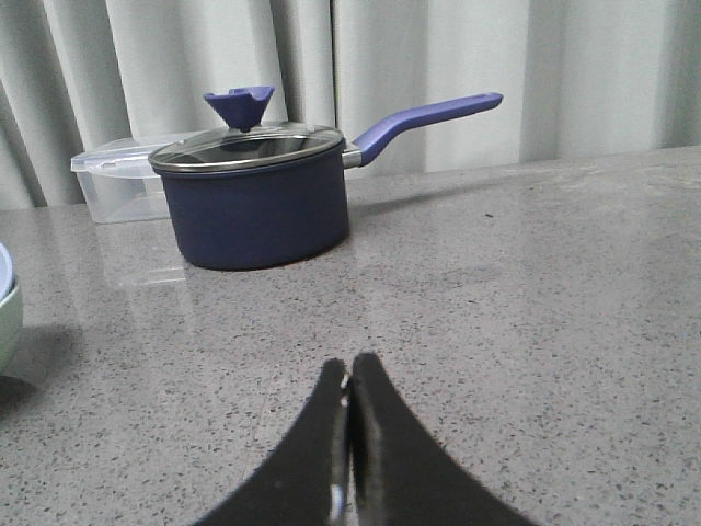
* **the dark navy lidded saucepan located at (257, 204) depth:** 16.6 inches
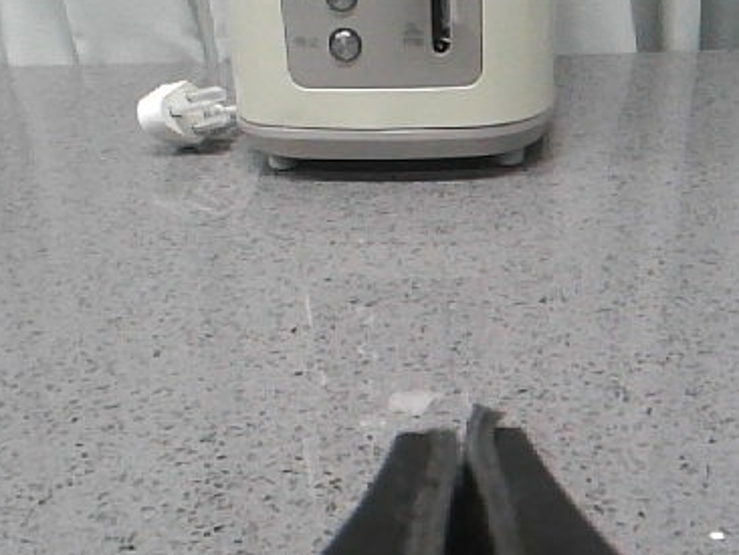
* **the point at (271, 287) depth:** 14.0 inches
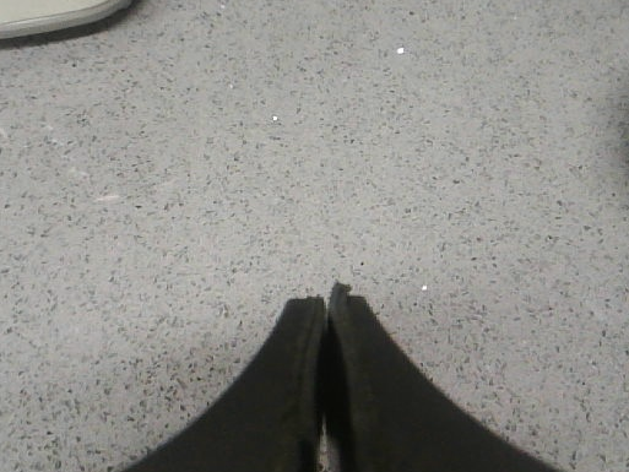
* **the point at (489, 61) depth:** 13.6 inches
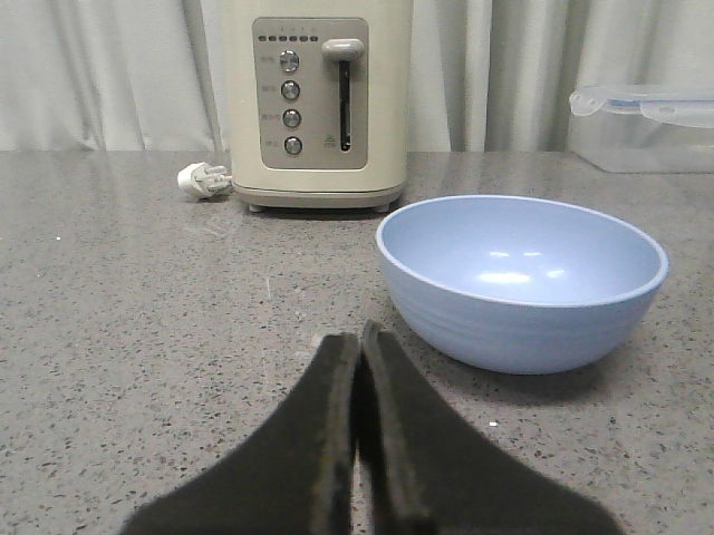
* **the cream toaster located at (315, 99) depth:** 16.0 inches
